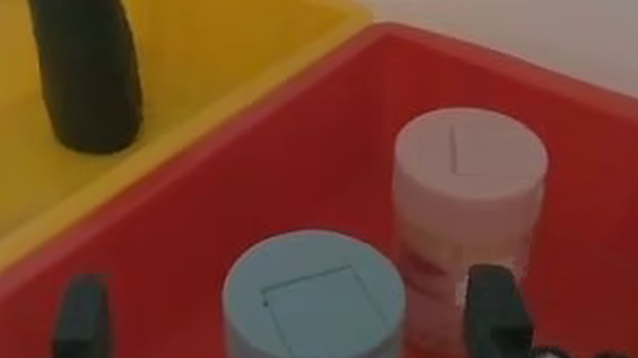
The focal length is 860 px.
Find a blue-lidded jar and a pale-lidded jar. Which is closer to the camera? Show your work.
Blue-lidded jar: pixel (309, 346), depth ≈ 21.5 cm
Pale-lidded jar: pixel (471, 224), depth ≈ 26.9 cm
Depths: 21.5 < 26.9
Closer: blue-lidded jar
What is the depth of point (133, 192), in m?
0.29
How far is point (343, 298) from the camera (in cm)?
22.7
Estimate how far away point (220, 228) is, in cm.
32.9
